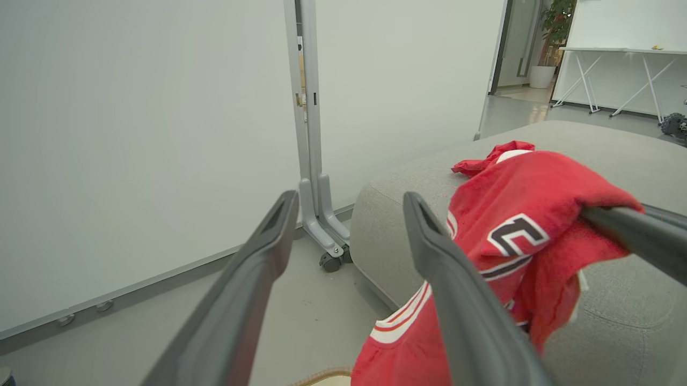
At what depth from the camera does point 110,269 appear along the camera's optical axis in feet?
1.997

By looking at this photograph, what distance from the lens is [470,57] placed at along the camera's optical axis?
1.088m

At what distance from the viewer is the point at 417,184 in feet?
1.799

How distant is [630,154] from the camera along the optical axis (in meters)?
0.646

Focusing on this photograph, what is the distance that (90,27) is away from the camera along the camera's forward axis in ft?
1.476

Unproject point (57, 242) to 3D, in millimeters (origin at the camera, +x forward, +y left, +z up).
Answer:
(528, 611, -123)

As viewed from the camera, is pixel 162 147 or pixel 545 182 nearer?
pixel 545 182

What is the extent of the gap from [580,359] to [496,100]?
4.025 m

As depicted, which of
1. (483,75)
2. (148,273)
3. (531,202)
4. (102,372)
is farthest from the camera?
(483,75)

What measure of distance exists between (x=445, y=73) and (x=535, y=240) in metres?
1.078

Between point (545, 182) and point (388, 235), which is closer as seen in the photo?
point (545, 182)

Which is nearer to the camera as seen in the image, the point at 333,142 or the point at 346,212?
the point at 333,142

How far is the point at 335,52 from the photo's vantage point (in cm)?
74.4

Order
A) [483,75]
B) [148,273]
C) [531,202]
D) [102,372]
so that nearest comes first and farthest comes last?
[531,202]
[102,372]
[148,273]
[483,75]

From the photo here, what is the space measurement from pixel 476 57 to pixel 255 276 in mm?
1329

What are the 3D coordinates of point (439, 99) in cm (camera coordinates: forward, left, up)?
(107.1, -39.5, 35.1)

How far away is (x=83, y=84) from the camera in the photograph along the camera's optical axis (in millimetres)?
472

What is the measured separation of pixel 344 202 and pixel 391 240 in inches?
18.22

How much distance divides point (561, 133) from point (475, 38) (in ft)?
1.752

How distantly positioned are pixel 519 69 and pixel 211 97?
506.8 cm

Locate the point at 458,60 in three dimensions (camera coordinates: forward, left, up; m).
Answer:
(1.055, -0.468, 0.505)

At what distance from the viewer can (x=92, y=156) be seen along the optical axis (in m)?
0.518

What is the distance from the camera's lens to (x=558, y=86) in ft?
10.741
